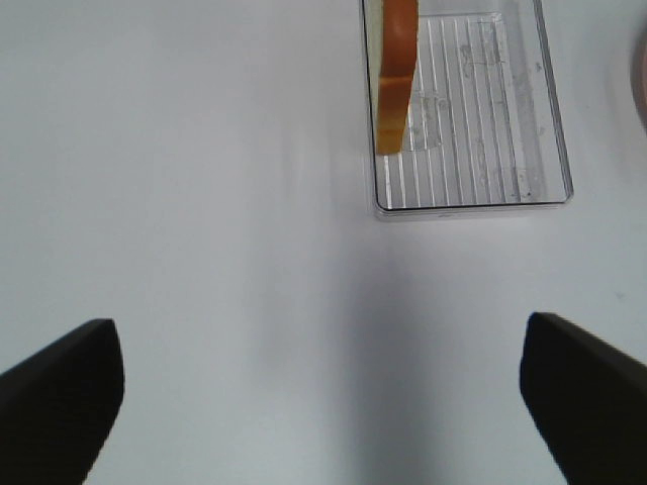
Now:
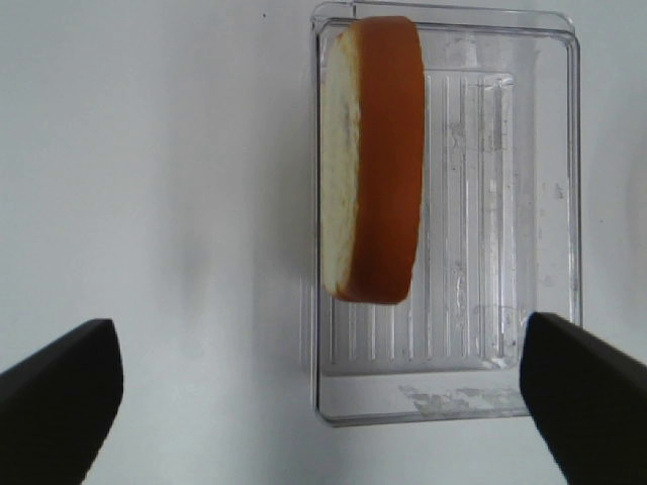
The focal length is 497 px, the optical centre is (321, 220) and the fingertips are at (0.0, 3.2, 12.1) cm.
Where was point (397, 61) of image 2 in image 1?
out of view
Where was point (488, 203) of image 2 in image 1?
[496, 98]
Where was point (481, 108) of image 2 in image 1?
[482, 36]
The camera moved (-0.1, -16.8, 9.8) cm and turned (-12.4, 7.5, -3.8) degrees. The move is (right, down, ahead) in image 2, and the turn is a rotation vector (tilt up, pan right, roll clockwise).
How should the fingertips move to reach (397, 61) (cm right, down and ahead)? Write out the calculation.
Match in image 1: out of view, so can't triangulate
Depth ≈ 15.0 cm
Right of the camera = (x - centre x) * depth / focal length = (397 - 321) * 15.0 / 497 = 2.3 cm
Down from the camera = (y - centre y) * depth / focal length = (61 - 220) * 15.0 / 497 = -4.8 cm
Offset = (right, down, depth) - fingertips = (2.3, -4.8, 15.0) - (0.0, 3.2, 12.1) = (2.3, -8.0, 2.9) cm
Between the fingers? no
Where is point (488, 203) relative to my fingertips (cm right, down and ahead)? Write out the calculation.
Match in image 1: (496, 98)
Lens distortion: small
With the camera's turn undone = (496, 98) rotated by (12.4, -7.5, 3.8) degrees = (448, -6)
Disparity in y = -6 - 203 = -209 px
Pixels from centre = -6 - 220 = -226 px
Depth = (focal length * move down - pixels from centre * move ahead) / disparity = (497 * (-16.8) - (-226) * 9.8) / (-209) = (-8349.6 - (-2214.8)) / (-209) = -6134.8 / (-209) = 29.4 cm
Right of the camera = (x - centre x) * depth / focal length = (488 - 321) * 29.4 / 497 = 9.9 cm
Down from the camera = (y - centre y) * depth / focal length = (203 - 220) * 29.4 / 497 = -1.0 cm
Offset = (right, down, depth) - fingertips = (9.9, -1.0, 29.4) - (0.0, 3.2, 12.1) = (9.9, -4.2, 17.3) cm
Between the fingers? no
